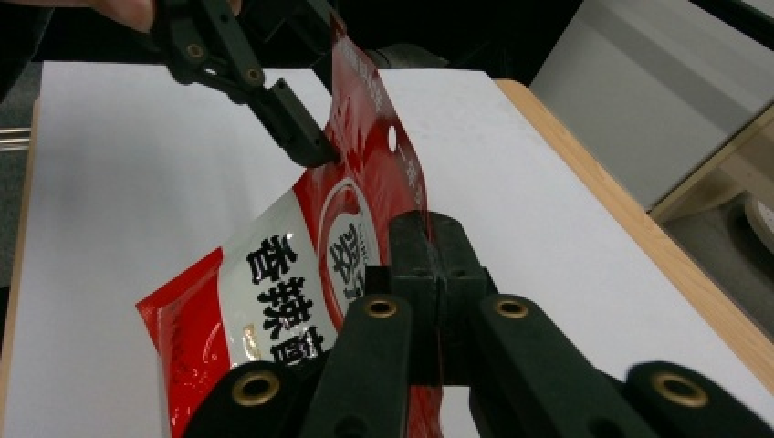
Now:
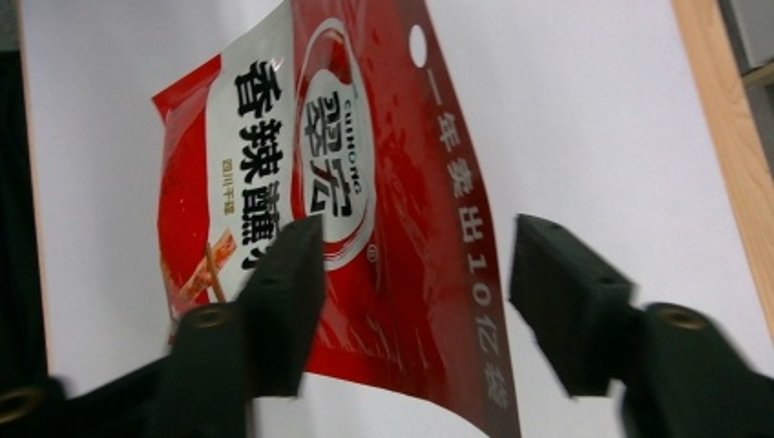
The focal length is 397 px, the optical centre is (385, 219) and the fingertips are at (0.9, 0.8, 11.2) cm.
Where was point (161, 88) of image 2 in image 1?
[149, 292]
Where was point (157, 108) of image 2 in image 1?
[145, 311]
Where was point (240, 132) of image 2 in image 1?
[258, 297]
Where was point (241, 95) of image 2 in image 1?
[255, 267]
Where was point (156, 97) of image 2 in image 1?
[143, 301]
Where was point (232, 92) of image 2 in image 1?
[245, 267]
